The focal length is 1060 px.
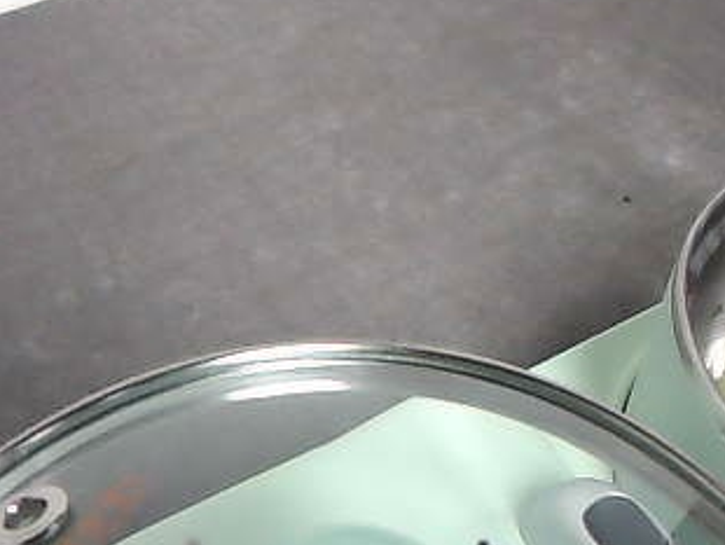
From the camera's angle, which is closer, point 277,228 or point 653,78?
point 277,228

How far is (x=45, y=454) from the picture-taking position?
185mm

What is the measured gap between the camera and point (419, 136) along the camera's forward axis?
553mm

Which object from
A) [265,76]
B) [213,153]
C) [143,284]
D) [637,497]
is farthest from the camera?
[265,76]

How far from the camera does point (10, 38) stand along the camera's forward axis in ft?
1.960

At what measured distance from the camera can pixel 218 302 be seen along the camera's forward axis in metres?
0.482

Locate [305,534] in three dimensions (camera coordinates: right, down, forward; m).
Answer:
(-0.007, 0.030, 0.120)

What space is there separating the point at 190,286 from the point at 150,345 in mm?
36

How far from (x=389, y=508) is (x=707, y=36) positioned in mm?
489

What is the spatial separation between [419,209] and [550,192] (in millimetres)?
67

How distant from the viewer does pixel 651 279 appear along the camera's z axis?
1.635ft

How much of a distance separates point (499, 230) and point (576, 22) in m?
0.167

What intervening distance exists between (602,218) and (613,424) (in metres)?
0.338

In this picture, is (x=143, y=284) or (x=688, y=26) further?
(x=688, y=26)

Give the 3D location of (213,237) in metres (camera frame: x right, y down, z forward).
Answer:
(-0.071, -0.017, 0.507)

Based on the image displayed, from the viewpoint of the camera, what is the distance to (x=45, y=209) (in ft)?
1.697

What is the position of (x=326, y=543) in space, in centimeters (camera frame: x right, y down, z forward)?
(-0.4, 3.1, 12.0)

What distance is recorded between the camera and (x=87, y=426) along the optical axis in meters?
0.189

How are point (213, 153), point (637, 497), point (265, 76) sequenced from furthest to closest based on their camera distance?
point (265, 76)
point (213, 153)
point (637, 497)

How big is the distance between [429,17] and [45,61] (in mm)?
215

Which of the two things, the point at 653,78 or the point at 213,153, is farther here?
the point at 653,78

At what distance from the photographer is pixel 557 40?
604mm

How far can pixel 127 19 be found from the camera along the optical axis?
0.611 m
